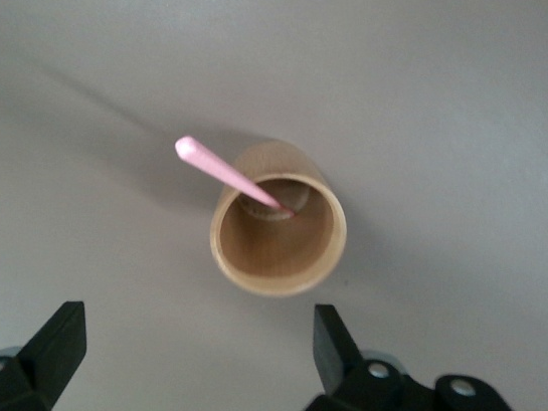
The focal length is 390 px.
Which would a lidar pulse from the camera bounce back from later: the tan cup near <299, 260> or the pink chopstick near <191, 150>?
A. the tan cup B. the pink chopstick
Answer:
A. the tan cup
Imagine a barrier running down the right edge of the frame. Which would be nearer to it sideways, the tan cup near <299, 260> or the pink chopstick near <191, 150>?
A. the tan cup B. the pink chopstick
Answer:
A. the tan cup
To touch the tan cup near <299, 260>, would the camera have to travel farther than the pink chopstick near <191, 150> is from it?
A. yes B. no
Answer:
A. yes
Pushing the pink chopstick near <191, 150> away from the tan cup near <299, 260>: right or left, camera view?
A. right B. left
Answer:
B. left
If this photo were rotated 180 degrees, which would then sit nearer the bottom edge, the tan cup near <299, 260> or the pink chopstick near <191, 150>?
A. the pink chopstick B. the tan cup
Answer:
A. the pink chopstick
